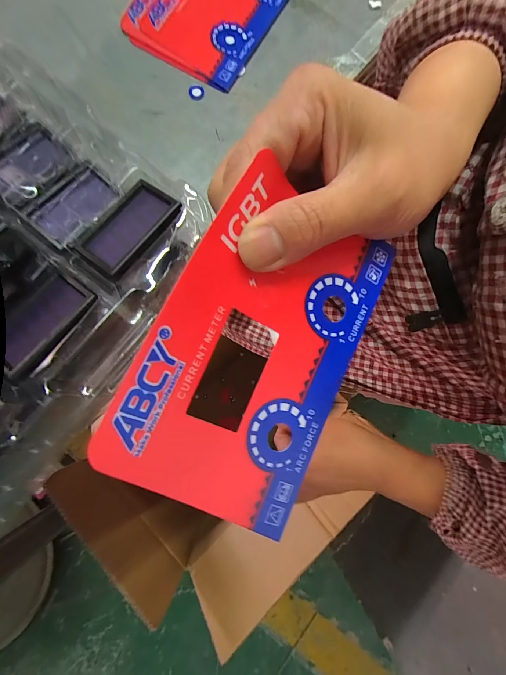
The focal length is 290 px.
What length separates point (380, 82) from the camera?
0.677 ft

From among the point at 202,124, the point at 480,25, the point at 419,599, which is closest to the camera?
the point at 480,25

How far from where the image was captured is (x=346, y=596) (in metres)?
0.89

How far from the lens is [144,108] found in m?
0.22

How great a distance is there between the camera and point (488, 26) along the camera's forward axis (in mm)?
151

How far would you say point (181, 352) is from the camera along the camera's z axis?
4.05 inches

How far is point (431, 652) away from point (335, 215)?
0.60 meters

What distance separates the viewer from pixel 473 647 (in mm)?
369

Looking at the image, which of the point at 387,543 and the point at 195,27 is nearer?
the point at 195,27

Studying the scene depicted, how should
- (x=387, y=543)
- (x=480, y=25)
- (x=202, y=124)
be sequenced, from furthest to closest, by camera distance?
(x=387, y=543), (x=202, y=124), (x=480, y=25)

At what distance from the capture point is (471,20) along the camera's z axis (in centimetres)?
15.2

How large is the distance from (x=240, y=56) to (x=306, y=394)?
26.8cm

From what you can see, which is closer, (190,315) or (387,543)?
(190,315)

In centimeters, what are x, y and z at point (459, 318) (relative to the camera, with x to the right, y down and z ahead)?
(16.2, -1.5, 23.2)

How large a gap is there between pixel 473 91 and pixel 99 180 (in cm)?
19.4

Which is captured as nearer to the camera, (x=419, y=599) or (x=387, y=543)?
(x=419, y=599)

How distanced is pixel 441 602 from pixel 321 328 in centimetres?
56.2

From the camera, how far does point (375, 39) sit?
24.2 centimetres

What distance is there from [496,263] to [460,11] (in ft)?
0.43

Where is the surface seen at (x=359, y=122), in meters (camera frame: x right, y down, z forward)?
(0.041, -0.083, 0.114)

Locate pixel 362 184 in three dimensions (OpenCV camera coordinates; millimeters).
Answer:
(41, -58, 111)

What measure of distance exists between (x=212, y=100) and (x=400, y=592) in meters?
0.74

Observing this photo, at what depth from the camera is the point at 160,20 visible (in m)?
0.23
